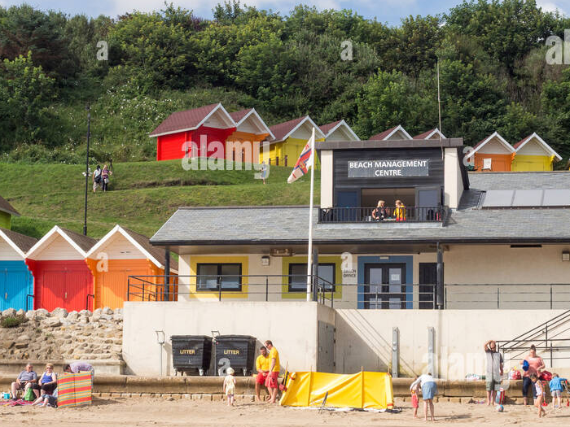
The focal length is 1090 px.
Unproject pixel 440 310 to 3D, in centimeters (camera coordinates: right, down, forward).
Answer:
(446, 278, 3156)

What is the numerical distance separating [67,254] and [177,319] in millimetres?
11195

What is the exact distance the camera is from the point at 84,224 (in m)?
49.8

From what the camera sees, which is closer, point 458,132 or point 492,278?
point 492,278

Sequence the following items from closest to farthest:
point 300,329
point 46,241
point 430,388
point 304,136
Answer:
point 430,388 → point 300,329 → point 46,241 → point 304,136

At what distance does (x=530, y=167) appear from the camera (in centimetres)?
7435

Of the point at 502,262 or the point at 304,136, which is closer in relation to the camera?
the point at 502,262

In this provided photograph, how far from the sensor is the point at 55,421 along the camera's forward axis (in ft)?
77.9

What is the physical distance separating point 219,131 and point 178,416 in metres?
47.7

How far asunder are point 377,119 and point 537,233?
4816 centimetres

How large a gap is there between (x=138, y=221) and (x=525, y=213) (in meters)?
23.5

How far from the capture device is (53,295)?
40642mm

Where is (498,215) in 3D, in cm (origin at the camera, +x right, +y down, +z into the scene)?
(659, 5, 3407)

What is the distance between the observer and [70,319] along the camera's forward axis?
34.4 m

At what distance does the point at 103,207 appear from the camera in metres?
55.4

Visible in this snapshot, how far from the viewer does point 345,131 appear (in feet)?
244

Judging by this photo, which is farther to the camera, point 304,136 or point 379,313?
point 304,136

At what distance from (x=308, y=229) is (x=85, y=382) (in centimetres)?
983

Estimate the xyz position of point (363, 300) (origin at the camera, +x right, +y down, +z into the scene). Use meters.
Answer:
(2.42, 2.69, 33.89)

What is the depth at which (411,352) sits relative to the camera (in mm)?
31346

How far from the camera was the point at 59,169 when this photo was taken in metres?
64.1

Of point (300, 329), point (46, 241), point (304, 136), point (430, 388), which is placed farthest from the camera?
point (304, 136)

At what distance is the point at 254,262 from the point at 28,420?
12.0m
